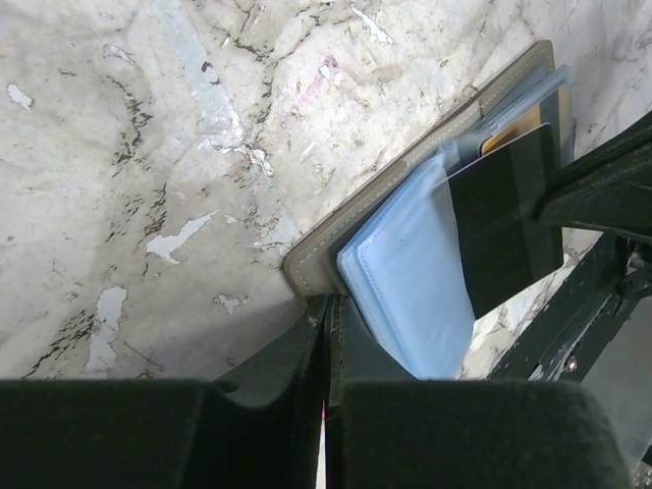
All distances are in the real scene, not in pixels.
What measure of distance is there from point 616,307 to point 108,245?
386 millimetres

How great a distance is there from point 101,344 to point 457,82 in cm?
14.9

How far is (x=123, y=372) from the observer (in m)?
0.118

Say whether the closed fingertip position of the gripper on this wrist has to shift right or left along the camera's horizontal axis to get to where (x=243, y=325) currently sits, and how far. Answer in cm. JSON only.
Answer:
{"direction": "left", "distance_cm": 2.6}

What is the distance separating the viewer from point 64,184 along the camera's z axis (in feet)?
0.326

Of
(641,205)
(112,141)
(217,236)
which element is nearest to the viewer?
(112,141)

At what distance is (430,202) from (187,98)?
3.59 inches

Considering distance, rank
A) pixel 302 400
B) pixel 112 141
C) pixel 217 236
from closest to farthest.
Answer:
pixel 302 400, pixel 112 141, pixel 217 236

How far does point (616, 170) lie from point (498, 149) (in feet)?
0.153

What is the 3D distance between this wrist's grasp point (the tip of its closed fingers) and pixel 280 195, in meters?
0.041

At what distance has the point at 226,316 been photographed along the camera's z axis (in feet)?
0.436

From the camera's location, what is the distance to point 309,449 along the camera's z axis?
0.298 ft

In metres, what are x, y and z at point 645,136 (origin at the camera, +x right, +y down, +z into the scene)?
(0.123, -0.042, 0.162)

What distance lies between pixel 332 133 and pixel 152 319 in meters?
0.075

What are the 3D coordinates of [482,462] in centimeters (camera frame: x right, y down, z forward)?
(1.1, 1.5, 2.9)

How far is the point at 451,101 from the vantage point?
168mm

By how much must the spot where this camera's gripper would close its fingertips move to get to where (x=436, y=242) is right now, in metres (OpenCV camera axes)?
(0.042, -0.021, 0.020)

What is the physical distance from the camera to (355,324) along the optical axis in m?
0.112

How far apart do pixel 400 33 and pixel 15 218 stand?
12.1cm

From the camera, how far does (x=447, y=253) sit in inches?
6.93

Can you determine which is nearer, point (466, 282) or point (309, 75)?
point (309, 75)

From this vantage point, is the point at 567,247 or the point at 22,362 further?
the point at 567,247

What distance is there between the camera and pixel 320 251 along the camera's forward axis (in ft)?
0.481

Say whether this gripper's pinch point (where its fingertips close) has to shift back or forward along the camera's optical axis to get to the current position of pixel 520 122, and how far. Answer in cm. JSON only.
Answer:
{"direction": "forward", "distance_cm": 2.1}

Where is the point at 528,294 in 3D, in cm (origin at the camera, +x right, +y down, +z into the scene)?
(11.9, 3.0, 25.2)

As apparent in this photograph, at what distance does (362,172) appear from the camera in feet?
0.491

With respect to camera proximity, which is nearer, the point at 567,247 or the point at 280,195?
the point at 280,195
